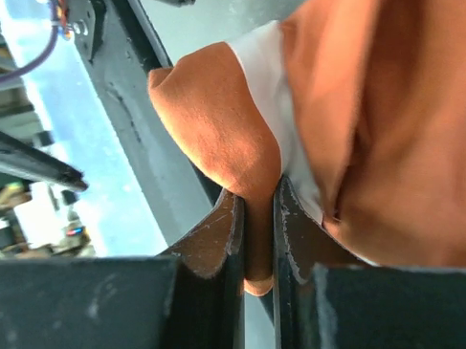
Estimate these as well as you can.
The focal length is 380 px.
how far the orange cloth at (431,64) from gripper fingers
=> 3.1 in.
